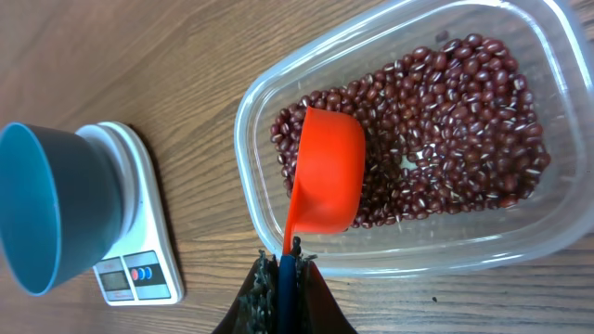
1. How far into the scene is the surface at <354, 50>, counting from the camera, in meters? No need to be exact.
roughly 0.15 m
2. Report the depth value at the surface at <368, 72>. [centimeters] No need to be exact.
roughly 18 cm
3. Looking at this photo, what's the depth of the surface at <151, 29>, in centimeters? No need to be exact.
roughly 33 cm
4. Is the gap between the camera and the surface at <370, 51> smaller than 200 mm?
yes
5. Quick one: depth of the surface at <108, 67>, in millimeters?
roughly 385 mm
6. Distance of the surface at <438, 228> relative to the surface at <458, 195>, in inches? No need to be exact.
roughly 1 in
